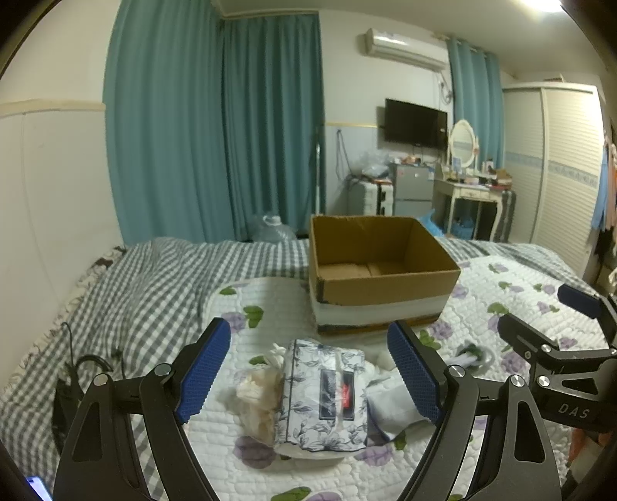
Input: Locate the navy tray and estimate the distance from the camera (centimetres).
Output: not found
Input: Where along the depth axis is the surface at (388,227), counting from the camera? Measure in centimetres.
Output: 45.6
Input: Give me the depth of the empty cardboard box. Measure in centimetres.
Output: 31.4
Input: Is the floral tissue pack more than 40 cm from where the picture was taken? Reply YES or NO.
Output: NO
